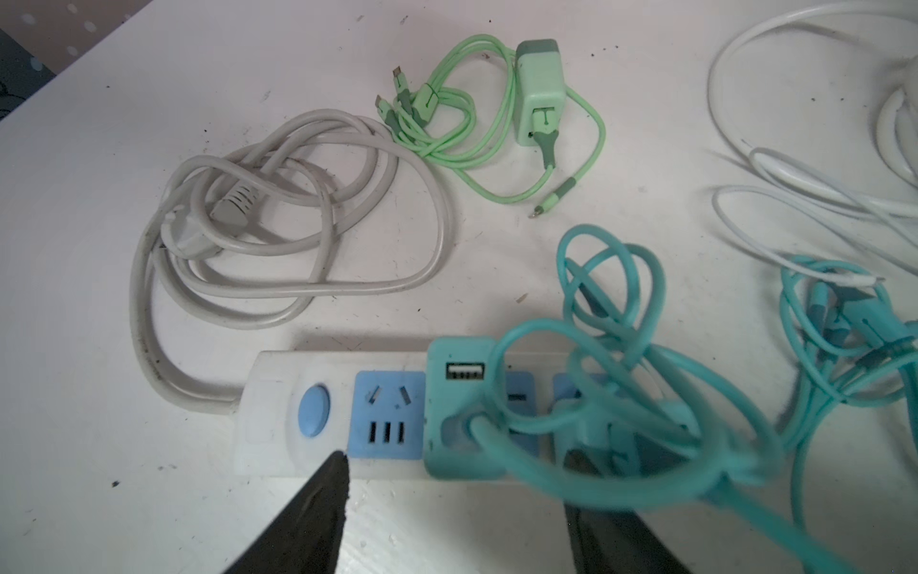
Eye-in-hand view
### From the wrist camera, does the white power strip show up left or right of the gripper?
left

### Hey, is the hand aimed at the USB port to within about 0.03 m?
yes

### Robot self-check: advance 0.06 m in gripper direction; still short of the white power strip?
no

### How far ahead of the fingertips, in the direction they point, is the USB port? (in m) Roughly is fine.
0.02 m

